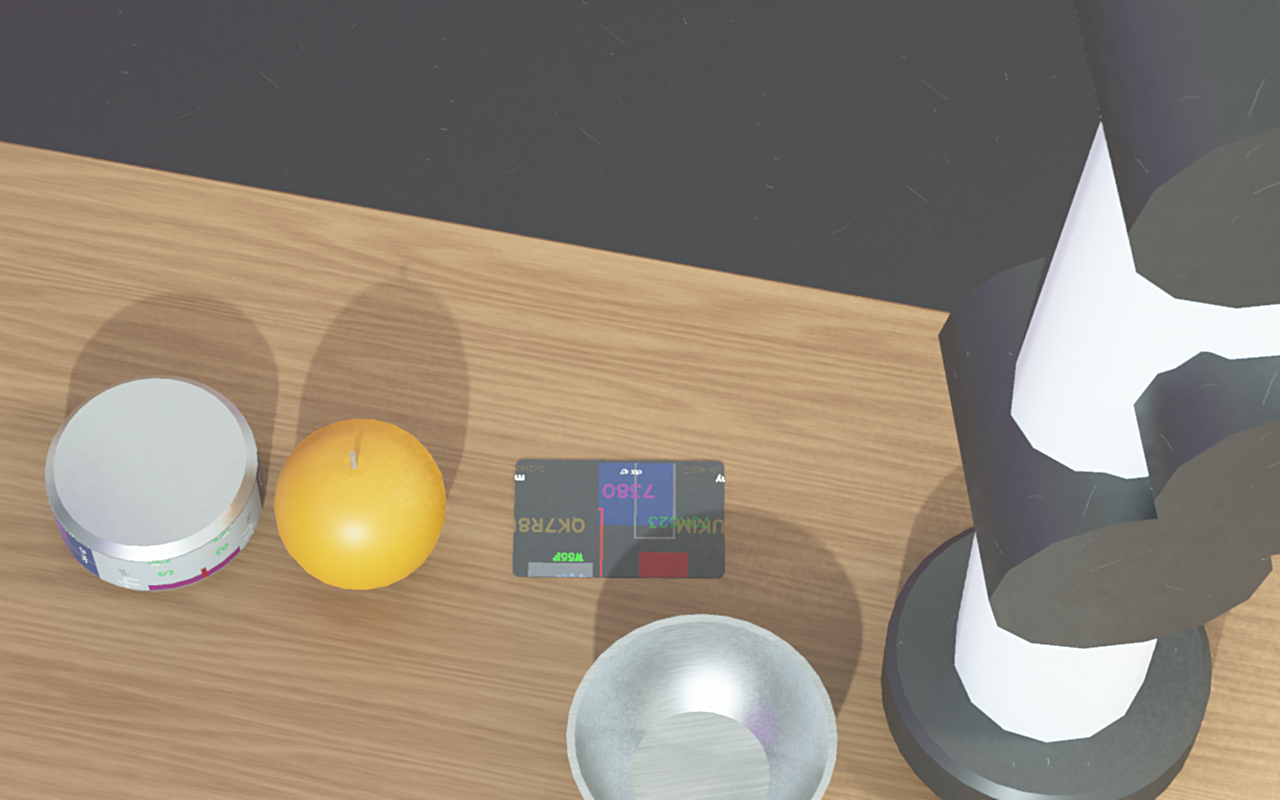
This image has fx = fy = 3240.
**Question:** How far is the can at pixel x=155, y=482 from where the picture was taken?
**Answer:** 1.29 m

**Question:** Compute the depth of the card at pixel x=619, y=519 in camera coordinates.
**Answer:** 1.32 m

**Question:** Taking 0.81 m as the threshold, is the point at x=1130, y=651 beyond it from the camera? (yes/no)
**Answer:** yes

